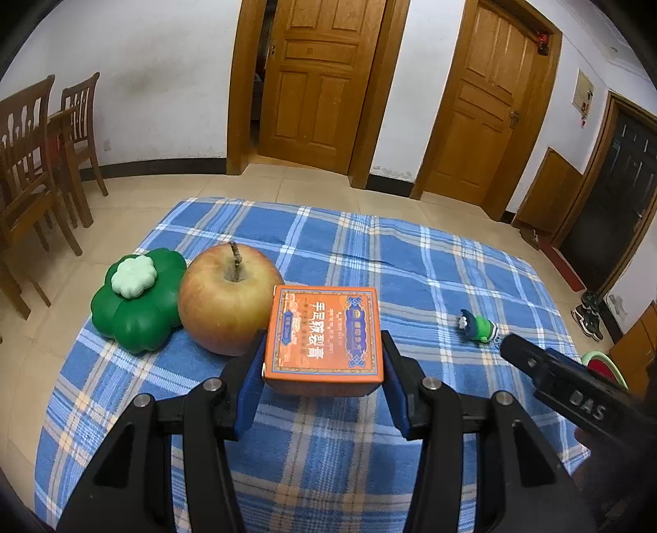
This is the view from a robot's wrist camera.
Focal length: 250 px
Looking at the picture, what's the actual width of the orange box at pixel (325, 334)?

4.6 cm

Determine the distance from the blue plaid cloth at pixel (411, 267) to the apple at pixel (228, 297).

19.2 cm

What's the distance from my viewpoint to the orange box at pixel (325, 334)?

10.0 cm

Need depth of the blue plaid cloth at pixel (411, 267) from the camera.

25.4 cm

